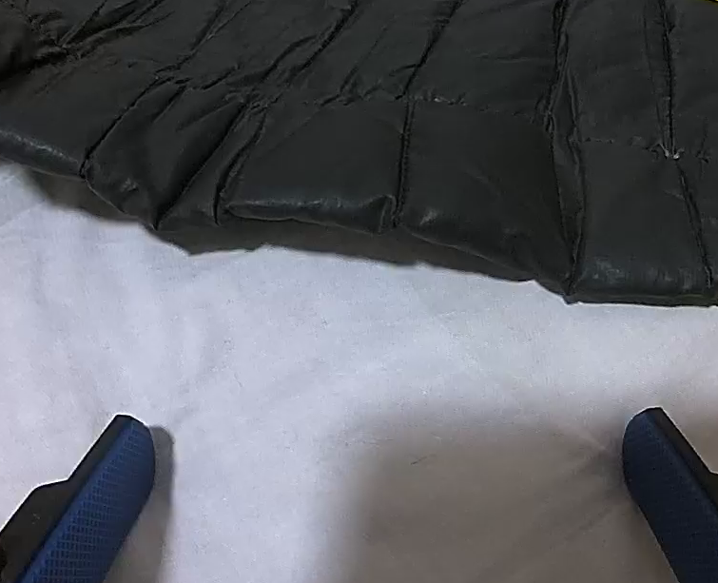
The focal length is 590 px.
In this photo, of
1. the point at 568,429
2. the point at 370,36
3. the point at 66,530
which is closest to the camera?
the point at 66,530

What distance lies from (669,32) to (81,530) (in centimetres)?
20.1

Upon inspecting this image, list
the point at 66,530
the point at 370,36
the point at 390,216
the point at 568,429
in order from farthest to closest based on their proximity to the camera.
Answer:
the point at 370,36 → the point at 390,216 → the point at 568,429 → the point at 66,530

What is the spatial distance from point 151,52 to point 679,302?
0.160 m

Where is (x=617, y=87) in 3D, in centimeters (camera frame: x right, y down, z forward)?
(6.8, -5.3, 13.6)

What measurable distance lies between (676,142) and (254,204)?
0.104m

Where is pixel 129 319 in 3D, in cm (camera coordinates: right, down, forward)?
(-5.1, 0.7, 12.2)

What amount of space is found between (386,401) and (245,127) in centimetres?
7.6

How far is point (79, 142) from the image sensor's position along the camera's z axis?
0.421 ft

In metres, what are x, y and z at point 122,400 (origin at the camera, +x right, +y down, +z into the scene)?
(-0.048, 0.022, 0.109)

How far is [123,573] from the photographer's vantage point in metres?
0.088

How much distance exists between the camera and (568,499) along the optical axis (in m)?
0.094

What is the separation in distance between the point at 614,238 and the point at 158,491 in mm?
105

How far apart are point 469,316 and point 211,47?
11.7 cm

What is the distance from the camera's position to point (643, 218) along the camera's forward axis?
0.383 ft

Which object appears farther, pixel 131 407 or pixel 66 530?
pixel 131 407

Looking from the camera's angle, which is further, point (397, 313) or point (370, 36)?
point (370, 36)

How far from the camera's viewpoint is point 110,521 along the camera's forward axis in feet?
0.283

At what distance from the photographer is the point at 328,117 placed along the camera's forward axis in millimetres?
138

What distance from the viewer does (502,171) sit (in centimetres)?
12.3

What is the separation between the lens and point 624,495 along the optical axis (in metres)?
0.093

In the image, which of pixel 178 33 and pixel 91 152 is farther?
pixel 178 33

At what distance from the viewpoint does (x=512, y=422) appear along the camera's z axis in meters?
0.103
